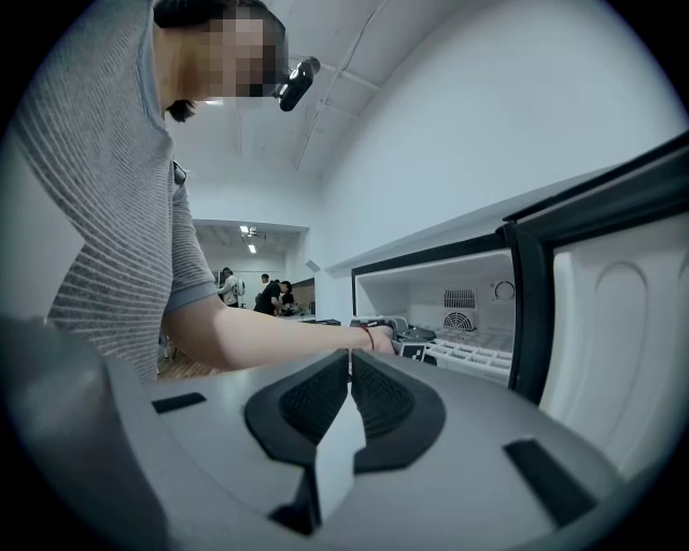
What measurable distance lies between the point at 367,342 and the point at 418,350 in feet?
0.28

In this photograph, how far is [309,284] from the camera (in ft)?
9.44

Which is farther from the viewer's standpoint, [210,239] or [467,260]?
[210,239]

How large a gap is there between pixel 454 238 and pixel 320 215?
6.146 feet

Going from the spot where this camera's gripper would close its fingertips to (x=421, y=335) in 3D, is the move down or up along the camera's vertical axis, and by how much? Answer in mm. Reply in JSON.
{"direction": "down", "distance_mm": 76}

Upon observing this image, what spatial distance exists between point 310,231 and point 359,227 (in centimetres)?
97.5

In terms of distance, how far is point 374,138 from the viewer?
1184 mm

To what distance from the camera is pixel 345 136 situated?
165.7cm

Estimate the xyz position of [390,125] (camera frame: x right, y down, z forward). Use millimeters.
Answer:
(315, -1123, 1002)

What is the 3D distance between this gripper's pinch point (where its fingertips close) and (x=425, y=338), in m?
0.27

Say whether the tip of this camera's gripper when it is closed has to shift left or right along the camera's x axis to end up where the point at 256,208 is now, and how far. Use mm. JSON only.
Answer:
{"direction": "left", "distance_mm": 1170}

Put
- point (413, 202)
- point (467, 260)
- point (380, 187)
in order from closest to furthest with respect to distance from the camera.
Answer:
point (467, 260), point (413, 202), point (380, 187)

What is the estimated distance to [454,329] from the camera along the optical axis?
373 millimetres

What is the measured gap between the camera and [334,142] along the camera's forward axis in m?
1.77

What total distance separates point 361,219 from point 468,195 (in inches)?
34.95

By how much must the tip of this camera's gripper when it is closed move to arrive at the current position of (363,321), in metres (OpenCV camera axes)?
(0.033, 0.040, 0.185)

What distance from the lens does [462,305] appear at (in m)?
0.37

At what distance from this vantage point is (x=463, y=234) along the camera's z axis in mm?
709

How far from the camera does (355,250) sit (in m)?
1.44

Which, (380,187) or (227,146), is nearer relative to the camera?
(380,187)

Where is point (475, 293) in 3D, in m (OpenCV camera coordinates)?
(0.305, 0.055, 0.339)

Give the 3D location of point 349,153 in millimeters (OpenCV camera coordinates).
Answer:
(-1, -1283, 1572)

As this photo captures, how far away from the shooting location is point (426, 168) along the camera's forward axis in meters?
0.78

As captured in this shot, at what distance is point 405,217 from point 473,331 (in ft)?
2.56

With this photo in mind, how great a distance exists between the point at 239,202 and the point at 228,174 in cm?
46.6

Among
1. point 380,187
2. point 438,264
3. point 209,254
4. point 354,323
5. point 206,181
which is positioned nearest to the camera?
point 438,264

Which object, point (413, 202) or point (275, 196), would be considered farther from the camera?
point (275, 196)
